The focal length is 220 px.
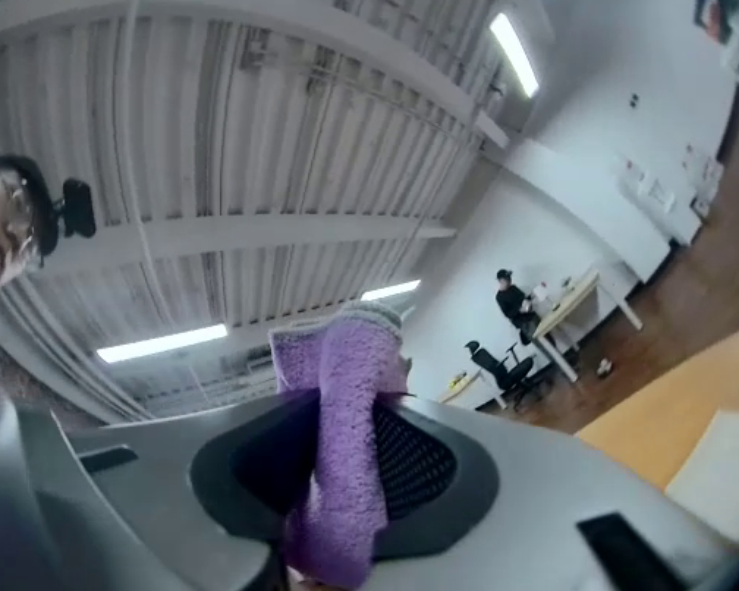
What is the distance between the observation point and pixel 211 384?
3.28 metres

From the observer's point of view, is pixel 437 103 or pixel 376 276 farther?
pixel 376 276

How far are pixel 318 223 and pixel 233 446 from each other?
221.5cm

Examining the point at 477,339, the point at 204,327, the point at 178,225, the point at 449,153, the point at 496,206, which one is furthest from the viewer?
the point at 477,339

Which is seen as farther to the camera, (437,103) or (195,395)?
(195,395)

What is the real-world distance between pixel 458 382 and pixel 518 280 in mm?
1771

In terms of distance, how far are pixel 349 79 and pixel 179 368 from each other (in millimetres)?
4266

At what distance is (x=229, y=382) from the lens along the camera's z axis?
3431 millimetres

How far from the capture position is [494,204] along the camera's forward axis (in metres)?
3.05

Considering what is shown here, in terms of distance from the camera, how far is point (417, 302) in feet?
14.93

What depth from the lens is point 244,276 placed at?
7.217ft

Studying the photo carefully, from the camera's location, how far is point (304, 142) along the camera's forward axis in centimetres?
151.6

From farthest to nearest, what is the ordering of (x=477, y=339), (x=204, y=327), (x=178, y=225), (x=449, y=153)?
(x=477, y=339)
(x=449, y=153)
(x=204, y=327)
(x=178, y=225)

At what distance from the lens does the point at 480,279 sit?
3.50 metres

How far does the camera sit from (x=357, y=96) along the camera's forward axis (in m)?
1.43

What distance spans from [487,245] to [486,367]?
1862 millimetres

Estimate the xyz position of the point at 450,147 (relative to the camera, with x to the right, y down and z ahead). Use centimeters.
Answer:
(112.3, -193.0, 248.7)

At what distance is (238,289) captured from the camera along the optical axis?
2.28 meters

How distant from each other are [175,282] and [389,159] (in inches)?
102.18

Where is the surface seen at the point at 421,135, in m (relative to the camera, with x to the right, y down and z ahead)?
(0.627, -1.781, 2.104)

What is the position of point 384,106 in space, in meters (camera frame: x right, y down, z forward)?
(0.186, -1.737, 1.625)

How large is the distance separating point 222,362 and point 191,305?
1.63 m
